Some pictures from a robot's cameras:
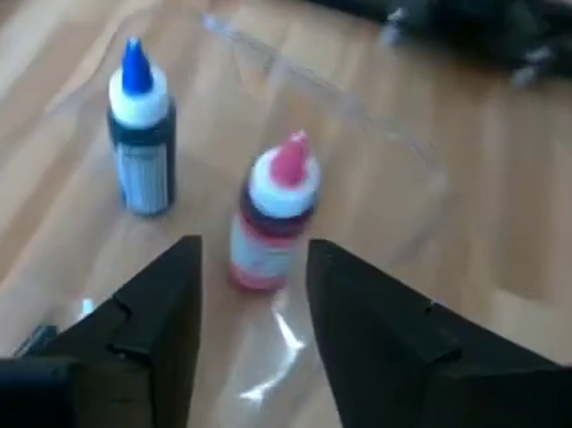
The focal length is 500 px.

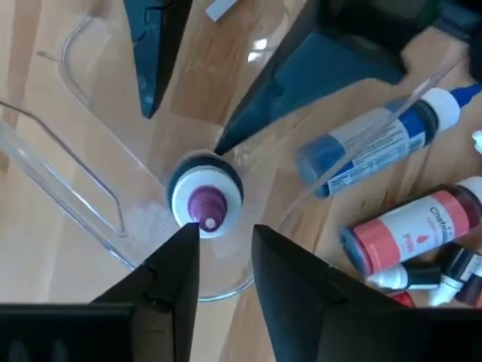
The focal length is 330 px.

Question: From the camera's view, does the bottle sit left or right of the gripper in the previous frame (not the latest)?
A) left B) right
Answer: A

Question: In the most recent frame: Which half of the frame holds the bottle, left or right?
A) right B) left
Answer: A

